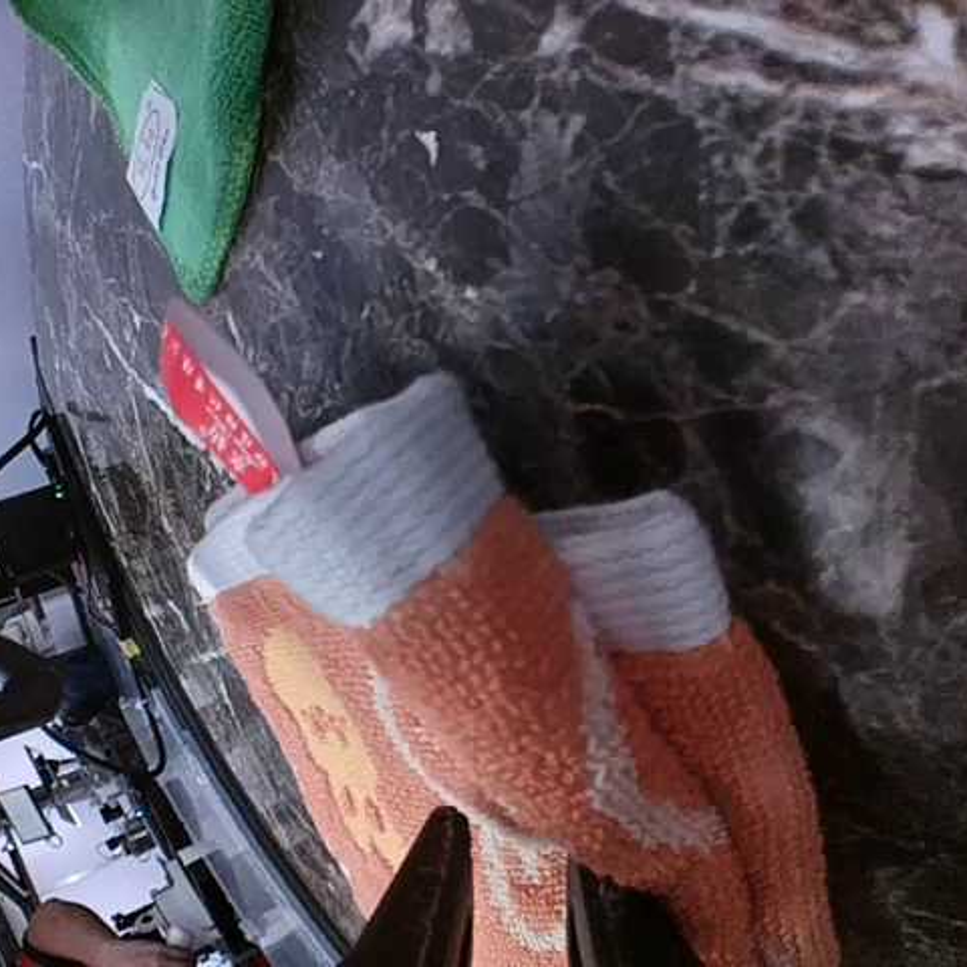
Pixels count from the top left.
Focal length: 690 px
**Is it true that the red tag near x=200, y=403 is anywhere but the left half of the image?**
no

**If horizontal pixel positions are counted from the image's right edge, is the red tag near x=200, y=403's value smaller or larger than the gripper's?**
larger

